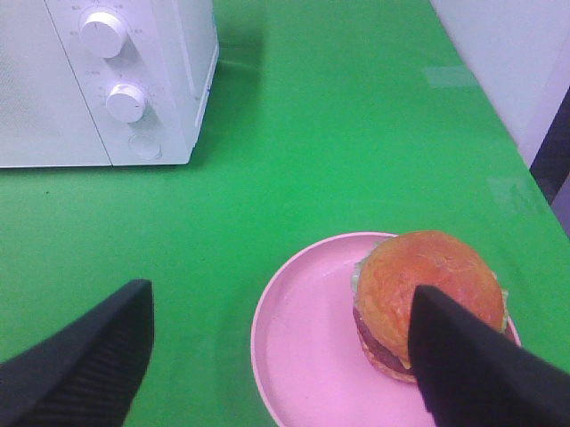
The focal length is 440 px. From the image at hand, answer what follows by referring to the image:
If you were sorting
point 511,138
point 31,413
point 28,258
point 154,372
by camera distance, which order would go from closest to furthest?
point 31,413, point 154,372, point 28,258, point 511,138

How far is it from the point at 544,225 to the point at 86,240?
1.544 ft

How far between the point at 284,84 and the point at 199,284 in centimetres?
35.7

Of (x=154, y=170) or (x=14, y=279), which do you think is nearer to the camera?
(x=14, y=279)

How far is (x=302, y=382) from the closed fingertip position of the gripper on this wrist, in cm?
26.5

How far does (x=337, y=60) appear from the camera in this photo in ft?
2.316

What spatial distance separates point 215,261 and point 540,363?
0.379 metres

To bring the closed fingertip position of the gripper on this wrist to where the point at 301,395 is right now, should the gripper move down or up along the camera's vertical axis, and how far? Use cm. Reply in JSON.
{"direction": "down", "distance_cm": 12.4}

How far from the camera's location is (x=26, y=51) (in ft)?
1.384

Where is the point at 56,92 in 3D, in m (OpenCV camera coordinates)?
(-0.231, -0.106, 0.453)

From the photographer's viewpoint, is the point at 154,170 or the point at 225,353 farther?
the point at 154,170

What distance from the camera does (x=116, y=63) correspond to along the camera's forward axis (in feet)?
1.411

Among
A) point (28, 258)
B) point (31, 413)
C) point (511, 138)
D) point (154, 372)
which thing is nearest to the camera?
point (31, 413)

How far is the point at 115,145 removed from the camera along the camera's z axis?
0.500 metres

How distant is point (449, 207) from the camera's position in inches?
18.94

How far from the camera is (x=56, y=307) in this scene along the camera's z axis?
16.18 inches

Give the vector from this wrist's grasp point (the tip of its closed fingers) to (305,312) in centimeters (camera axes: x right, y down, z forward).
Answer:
(1.7, 7.3, 28.1)

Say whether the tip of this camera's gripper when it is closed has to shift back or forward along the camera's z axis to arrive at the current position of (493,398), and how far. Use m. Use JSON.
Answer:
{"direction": "back", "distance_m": 0.039}

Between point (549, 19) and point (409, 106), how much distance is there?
0.613 feet

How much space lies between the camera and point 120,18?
39.9 centimetres

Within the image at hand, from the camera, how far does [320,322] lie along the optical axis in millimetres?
395

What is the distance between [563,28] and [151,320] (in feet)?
1.661

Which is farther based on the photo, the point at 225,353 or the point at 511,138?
the point at 511,138

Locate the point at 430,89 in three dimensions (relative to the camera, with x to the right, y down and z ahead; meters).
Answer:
(0.208, -0.154, 0.641)

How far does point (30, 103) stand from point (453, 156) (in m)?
0.473

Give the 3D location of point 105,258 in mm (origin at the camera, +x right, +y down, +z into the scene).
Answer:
(-180, 62, 448)

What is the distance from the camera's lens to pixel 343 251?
1.421ft
